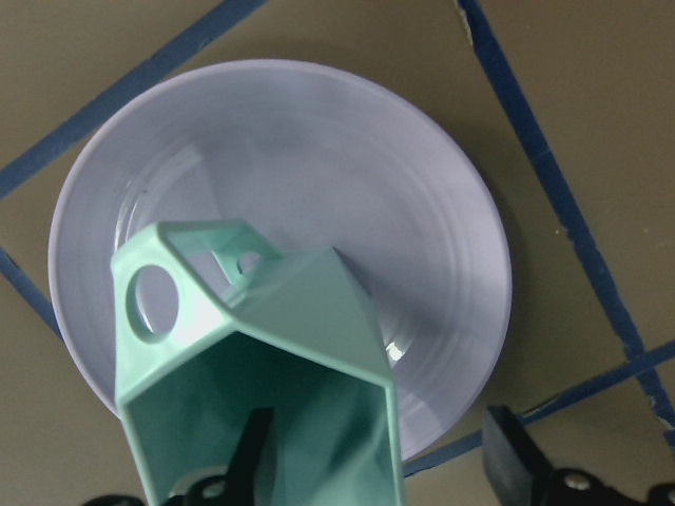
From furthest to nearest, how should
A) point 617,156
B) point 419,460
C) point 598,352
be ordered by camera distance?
point 419,460 > point 598,352 > point 617,156

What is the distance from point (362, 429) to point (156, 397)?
6.7 centimetres

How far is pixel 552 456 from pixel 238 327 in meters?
0.220

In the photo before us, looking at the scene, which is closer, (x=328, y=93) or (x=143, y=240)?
(x=143, y=240)

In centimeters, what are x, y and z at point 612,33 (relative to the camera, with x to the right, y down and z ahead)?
(10.9, -8.9, 19.6)

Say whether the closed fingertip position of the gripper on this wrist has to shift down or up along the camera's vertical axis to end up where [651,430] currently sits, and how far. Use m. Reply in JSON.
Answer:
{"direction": "down", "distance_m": 0.036}

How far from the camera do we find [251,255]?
229 millimetres

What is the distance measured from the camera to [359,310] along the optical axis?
0.171 m

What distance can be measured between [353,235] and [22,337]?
0.183 meters

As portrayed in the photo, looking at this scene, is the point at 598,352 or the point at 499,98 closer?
the point at 499,98

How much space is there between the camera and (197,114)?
0.199m

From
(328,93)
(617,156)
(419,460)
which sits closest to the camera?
(328,93)

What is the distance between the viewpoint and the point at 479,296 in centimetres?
21.8

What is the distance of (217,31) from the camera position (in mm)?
202

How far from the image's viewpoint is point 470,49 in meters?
0.200

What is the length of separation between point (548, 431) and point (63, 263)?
255 millimetres

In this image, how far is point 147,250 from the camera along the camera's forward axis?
0.136m

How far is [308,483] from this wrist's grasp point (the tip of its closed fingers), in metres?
0.030

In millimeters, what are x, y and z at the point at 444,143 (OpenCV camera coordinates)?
(41, -44, 192)

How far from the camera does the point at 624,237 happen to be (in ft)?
0.736

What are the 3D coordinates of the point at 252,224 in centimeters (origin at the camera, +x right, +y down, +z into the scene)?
(-4.0, -1.4, 22.5)

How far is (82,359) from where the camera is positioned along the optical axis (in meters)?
0.228

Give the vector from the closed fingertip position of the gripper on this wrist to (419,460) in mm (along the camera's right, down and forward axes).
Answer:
(31, 56, 111)

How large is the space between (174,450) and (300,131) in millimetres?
130

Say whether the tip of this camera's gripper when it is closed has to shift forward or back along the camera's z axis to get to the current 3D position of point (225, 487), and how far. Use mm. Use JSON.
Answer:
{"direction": "back", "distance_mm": 52}

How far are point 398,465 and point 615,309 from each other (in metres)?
0.154

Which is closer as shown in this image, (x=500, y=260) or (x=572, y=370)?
(x=500, y=260)
